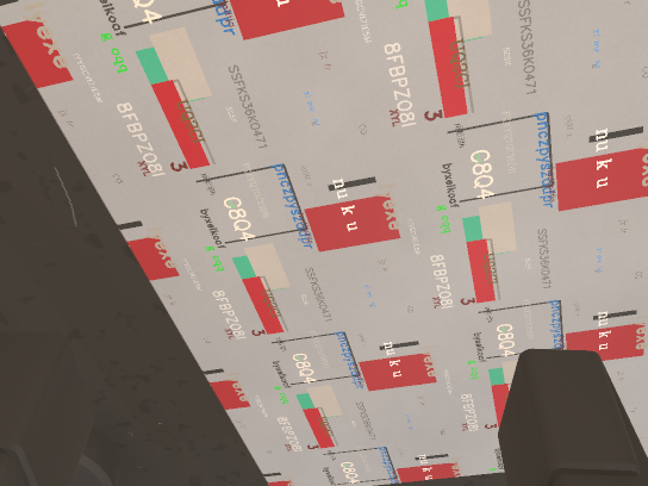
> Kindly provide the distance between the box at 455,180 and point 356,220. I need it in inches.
Roughly 1.2 inches in a straight line.
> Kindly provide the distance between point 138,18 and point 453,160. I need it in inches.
Roughly 3.3 inches in a straight line.
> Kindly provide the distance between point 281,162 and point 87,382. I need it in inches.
Roughly 8.2 inches in a straight line.
